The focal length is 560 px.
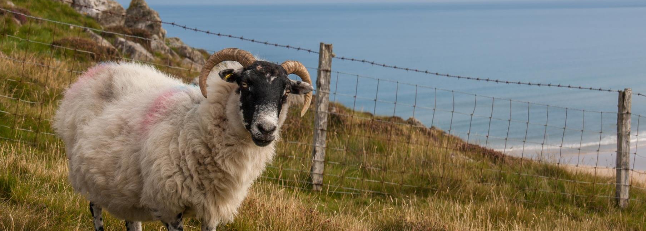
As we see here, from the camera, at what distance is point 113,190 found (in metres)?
4.41

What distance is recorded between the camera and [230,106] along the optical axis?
438 centimetres

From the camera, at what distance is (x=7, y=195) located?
5536mm

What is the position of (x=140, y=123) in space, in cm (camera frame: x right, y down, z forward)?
(-146, 6, 446)

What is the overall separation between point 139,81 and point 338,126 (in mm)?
6150

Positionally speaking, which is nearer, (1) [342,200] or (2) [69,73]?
(1) [342,200]

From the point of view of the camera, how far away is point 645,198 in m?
8.64

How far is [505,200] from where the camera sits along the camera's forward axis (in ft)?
25.5

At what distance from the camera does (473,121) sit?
30438 millimetres

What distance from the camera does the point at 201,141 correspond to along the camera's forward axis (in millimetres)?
4285

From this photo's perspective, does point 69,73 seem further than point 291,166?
Yes

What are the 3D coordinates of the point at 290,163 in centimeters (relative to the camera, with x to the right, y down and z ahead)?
(-48, 71, 823)

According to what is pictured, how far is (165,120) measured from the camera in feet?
14.4

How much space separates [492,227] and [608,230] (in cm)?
139

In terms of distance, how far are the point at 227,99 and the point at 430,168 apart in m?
4.77

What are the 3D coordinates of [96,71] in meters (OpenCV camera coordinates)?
(-2.11, -0.41, 5.20)

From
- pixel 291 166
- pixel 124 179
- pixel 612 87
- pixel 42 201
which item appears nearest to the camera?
pixel 124 179

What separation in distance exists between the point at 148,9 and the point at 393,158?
18.3m

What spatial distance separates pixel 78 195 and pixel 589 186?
734 centimetres

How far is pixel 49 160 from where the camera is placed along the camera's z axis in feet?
23.3

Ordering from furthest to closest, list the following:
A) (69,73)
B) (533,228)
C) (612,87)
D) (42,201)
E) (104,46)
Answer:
(612,87)
(104,46)
(69,73)
(533,228)
(42,201)

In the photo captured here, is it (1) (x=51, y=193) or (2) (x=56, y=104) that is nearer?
(1) (x=51, y=193)

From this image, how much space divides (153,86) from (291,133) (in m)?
4.70
